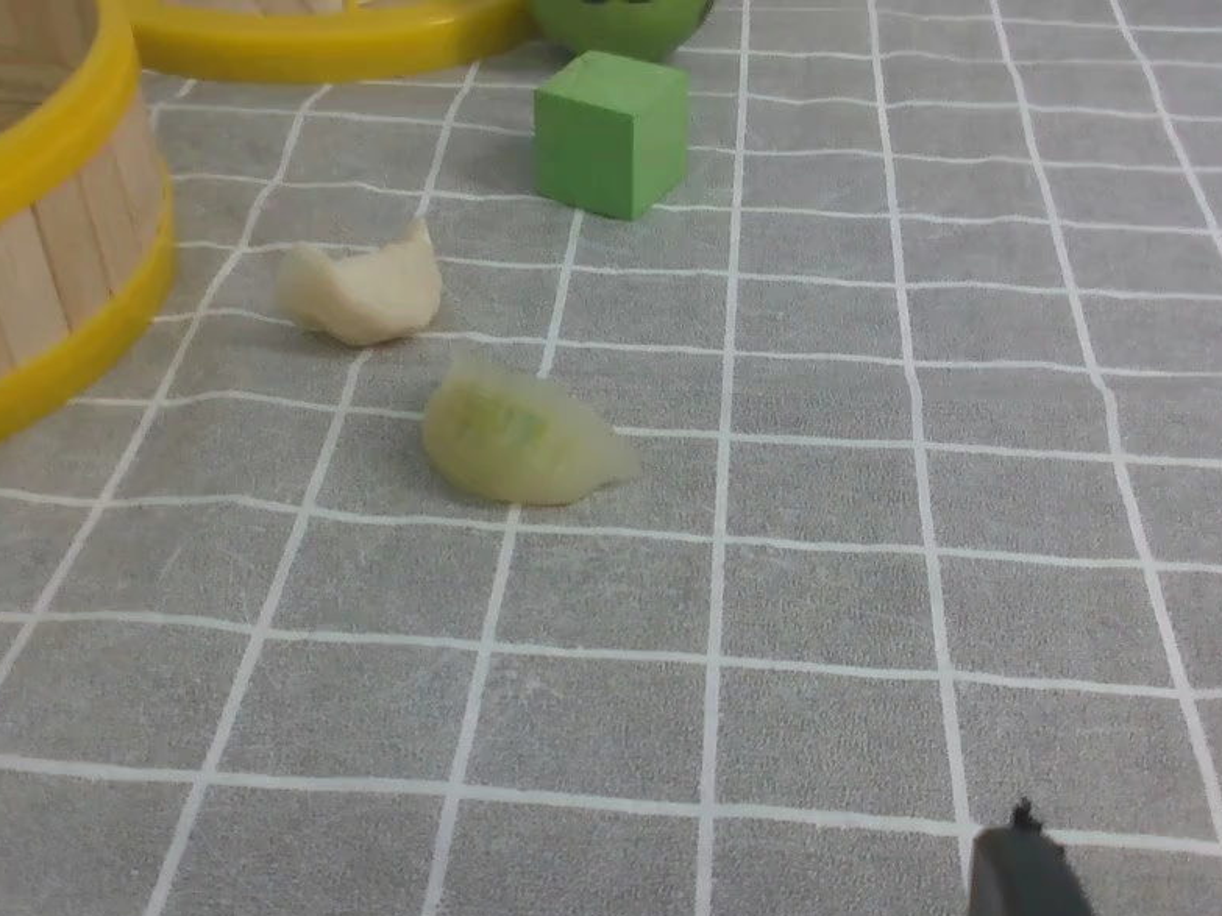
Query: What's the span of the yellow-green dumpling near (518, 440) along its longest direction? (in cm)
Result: Looks like 5.4 cm.
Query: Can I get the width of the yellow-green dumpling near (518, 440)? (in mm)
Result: 32 mm or so.
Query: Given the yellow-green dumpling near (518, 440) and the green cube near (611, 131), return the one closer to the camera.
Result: The yellow-green dumpling is closest.
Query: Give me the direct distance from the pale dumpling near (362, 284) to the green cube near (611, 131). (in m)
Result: I'd say 0.104 m.
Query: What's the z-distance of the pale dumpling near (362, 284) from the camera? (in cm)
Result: It's 37.2 cm away.
